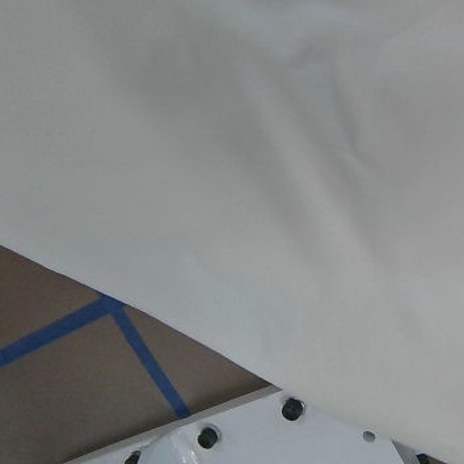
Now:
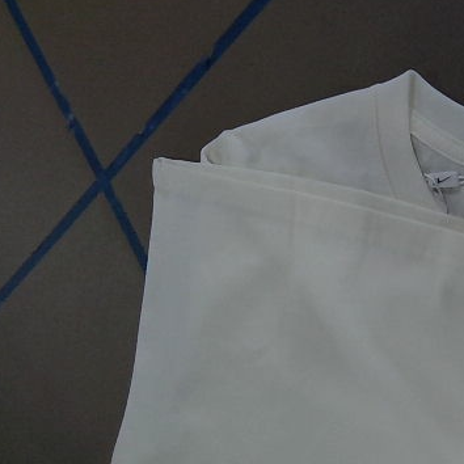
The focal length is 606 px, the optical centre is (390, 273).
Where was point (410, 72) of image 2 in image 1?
out of view
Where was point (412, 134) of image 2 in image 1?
out of view
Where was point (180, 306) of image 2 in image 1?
out of view
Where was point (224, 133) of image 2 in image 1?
out of view
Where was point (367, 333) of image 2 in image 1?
out of view
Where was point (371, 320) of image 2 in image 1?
out of view
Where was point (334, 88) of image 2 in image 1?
out of view
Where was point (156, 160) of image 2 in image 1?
out of view
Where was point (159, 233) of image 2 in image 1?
out of view
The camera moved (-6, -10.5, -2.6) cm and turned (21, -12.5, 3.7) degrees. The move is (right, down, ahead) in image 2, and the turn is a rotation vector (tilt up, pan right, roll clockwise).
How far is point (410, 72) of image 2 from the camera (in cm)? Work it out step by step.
Same point in image 1: out of view, so can't triangulate
Depth ≈ 32.8 cm
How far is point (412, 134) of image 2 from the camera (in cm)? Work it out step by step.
Same point in image 1: out of view, so can't triangulate
Depth ≈ 33.2 cm
